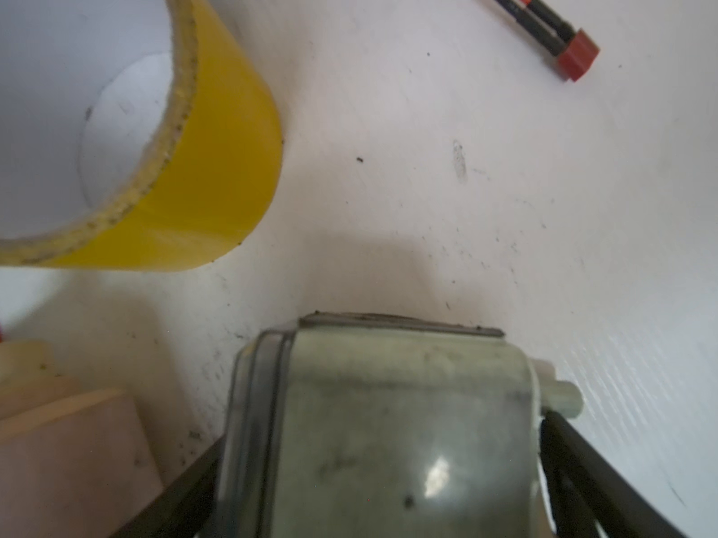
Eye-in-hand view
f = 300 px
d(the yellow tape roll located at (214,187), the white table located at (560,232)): 119 mm.
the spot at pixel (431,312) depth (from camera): 111 mm.
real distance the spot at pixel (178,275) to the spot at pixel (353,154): 81 mm.
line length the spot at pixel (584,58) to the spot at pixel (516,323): 94 mm.
